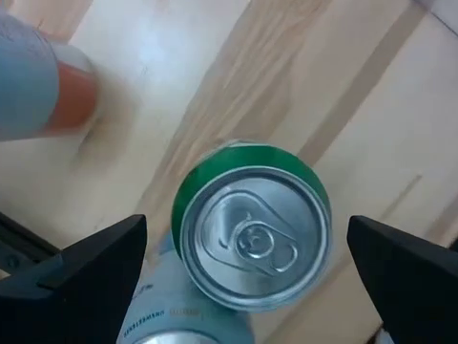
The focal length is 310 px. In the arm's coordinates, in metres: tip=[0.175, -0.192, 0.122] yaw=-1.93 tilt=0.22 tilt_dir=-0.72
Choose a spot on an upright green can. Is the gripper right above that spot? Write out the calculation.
Upright green can: at (255, 234)
Going straight down, the gripper lands at: (246, 228)
Error right in the picture ~ 0.002 m
Error up in the picture ~ -0.002 m
Picture right, in the arm's axes = (cos(yaw), sin(yaw)) = (cos(-1.93), sin(-1.93)) = (-0.352, -0.936)
Picture up, in the arm's axes = (-sin(yaw), cos(yaw)) = (0.936, -0.352)
Move = error right * picture right + error up * picture up = 0.002 * (-0.352, -0.936) + (-0.002) * (0.936, -0.352) = (-0.003, -0.001) m
New position = tip + move = (0.175, -0.192) + (-0.003, -0.001) = (0.172, -0.193) m
Distance to move = sqrt((-0.003)**2 + (-0.001)**2) = 0.003 m
Lined up (within 0.02 m)? 0.003 < 0.02, so yes
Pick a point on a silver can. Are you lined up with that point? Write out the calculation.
Silver can: at (160, 320)
Going straight down, the gripper lands at: (246, 228)
Error right in the picture ~ -0.033 m
Error up in the picture ~ -0.038 m
Picture right, in the arm's axes = (cos(yaw), sin(yaw)) = (cos(-1.93), sin(-1.93)) = (-0.352, -0.936)
Picture up, in the arm's axes = (-sin(yaw), cos(yaw)) = (0.936, -0.352)
Move = error right * picture right + error up * picture up = -0.033 * (-0.352, -0.936) + (-0.038) * (0.936, -0.352) = (-0.024, 0.044) m
New position = tip + move = (0.175, -0.192) + (-0.024, 0.044) = (0.151, -0.148) m
Distance to move = sqrt((-0.024)**2 + 0.044**2) = 0.050 m
Lined up (within 0.02 m)? 0.050 >= 0.02, so no
